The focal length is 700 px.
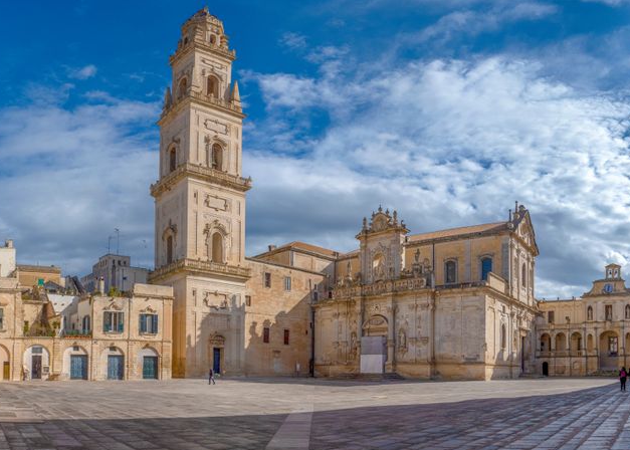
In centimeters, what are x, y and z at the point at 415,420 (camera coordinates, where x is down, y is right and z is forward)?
(456, 234, 1649)

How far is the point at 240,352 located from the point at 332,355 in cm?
887

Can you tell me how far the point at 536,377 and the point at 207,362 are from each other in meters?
27.0

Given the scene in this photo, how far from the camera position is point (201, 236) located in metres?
52.3

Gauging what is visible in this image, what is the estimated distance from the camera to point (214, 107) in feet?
180

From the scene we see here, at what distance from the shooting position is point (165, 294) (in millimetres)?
50085

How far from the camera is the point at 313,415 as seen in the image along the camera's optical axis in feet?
60.1

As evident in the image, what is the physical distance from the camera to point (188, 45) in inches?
2215

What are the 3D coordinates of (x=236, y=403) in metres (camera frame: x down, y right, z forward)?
(5.76, -2.53, 22.74)

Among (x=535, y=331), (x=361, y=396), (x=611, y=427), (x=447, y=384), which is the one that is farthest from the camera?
(x=535, y=331)

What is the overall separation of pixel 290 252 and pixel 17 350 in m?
26.1

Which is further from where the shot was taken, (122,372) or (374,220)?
(374,220)

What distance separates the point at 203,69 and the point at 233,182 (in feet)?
30.9

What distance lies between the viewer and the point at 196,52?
181 feet

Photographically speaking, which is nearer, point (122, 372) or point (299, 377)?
point (122, 372)

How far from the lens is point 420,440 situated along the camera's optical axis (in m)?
12.5

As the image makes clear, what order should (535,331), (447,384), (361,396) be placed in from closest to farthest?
(361,396) → (447,384) → (535,331)

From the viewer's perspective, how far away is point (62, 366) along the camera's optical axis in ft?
150

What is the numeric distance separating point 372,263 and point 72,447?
47.5m

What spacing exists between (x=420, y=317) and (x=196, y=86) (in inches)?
970

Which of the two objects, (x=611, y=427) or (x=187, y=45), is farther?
(x=187, y=45)

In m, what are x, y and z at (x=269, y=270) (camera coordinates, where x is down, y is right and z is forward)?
(3.81, -3.77, 58.55)

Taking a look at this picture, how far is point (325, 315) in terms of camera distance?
198 ft
